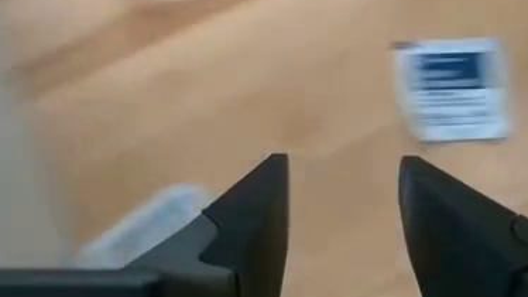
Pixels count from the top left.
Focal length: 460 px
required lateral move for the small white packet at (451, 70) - right
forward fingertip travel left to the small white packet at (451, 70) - 122mm
